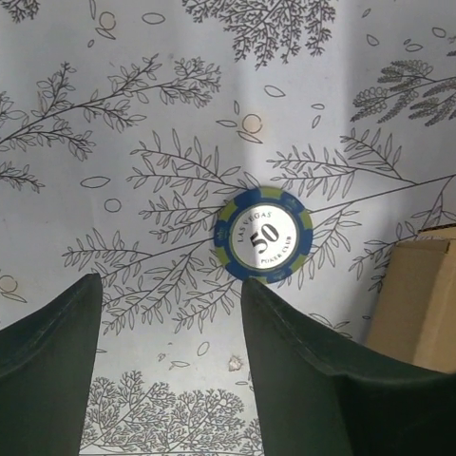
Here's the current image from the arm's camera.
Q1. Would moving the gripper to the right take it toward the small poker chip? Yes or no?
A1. Yes.

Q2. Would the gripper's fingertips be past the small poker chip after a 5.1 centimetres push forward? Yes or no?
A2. Yes.

